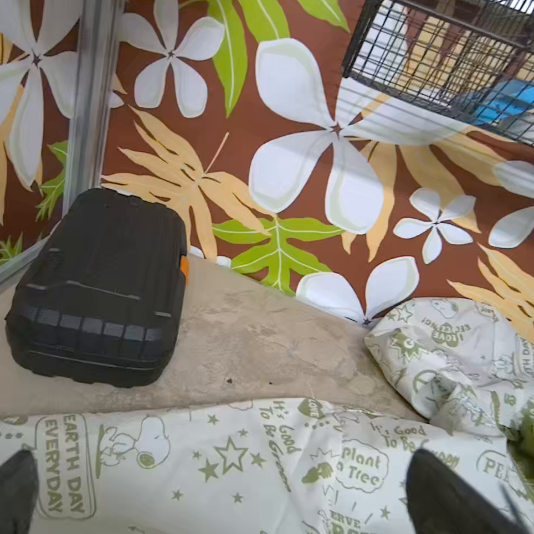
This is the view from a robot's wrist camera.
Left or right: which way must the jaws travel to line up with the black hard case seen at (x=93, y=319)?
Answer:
Left.
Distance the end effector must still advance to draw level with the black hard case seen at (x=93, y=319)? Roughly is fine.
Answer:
18 cm.
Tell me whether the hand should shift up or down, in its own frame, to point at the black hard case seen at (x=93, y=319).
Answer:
Down.
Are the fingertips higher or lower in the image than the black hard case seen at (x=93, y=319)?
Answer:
Lower.
